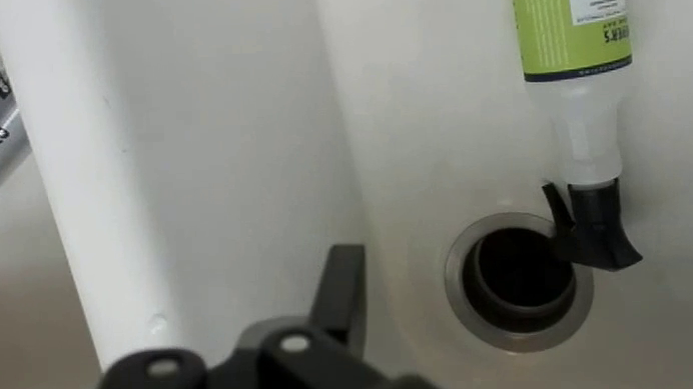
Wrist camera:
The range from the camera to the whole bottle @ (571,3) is 42 centimeters.
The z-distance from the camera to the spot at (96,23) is 34 centimeters.
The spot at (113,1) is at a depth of 35 centimeters.
